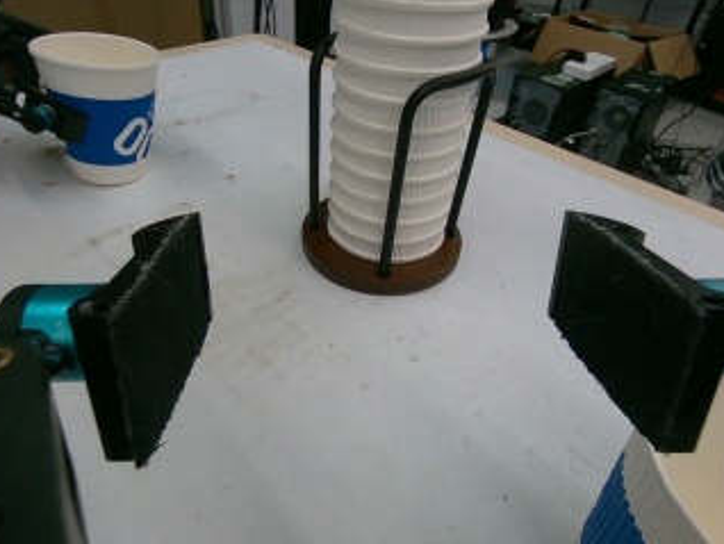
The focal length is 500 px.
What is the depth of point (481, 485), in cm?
21.1
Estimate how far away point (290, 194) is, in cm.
38.4
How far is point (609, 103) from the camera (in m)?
1.540
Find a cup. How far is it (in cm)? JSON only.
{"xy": [99, 67], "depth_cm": 31.9}
